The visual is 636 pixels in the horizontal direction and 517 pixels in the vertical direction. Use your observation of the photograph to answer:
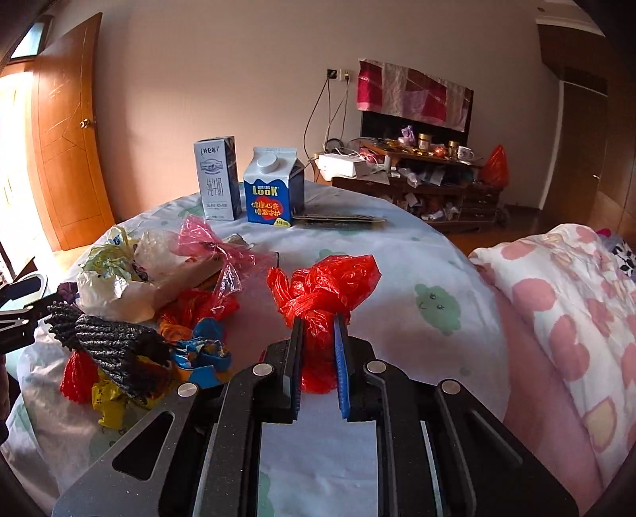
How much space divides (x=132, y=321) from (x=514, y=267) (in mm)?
604

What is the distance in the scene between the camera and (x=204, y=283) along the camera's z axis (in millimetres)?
224

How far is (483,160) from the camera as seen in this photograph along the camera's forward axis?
1.55 metres

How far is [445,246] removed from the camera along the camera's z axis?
0.30 metres

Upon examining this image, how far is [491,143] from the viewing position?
5.307 feet

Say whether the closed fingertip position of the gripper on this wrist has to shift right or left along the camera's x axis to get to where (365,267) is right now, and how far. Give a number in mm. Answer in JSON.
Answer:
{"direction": "right", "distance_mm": 30}

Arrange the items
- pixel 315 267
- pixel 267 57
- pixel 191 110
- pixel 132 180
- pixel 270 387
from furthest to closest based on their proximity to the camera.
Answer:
pixel 132 180 > pixel 191 110 > pixel 267 57 > pixel 315 267 > pixel 270 387

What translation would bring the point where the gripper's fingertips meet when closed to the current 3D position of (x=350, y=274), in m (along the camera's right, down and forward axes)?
(0.020, -0.029, 0.015)

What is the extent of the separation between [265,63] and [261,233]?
60.39 inches

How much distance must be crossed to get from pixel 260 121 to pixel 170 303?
159.4cm

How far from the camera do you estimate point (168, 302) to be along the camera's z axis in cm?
18.6

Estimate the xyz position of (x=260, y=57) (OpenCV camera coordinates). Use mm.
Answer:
(-350, -1324, 1166)

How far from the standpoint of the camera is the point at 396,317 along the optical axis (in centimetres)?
20.8

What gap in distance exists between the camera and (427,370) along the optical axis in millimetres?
159

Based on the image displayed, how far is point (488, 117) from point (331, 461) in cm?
247.7

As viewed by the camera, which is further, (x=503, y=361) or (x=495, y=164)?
(x=495, y=164)

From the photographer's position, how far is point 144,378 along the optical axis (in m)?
0.10

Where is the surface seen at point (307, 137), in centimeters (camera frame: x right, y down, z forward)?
(-4.9, -85.3, 154.6)

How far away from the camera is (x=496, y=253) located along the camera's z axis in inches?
17.53

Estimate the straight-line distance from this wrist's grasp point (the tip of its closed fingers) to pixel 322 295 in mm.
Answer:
18

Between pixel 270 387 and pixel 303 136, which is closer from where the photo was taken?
pixel 270 387

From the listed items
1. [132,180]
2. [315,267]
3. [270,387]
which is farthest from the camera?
[132,180]

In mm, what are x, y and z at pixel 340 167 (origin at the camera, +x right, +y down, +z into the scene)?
(142, -508, 1261)

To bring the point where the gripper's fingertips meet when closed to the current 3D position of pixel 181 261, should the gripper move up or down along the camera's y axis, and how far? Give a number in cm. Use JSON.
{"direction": "up", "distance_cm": 3.6}

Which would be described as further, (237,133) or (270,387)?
(237,133)

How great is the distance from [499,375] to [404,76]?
1.74 meters

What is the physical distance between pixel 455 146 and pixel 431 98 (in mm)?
407
